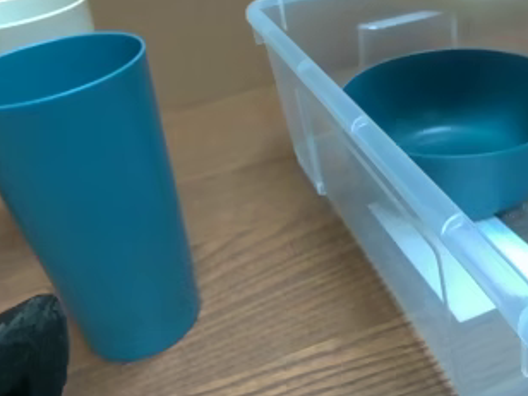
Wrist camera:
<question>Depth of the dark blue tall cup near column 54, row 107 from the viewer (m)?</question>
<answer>0.229 metres</answer>
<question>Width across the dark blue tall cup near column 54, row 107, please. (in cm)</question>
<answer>7.6 centimetres</answer>
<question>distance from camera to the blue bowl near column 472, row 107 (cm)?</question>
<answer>46.4 centimetres</answer>
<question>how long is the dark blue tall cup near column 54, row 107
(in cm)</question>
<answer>17.8 centimetres</answer>
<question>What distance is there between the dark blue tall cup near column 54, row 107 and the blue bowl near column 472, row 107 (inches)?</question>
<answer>12.8 inches</answer>
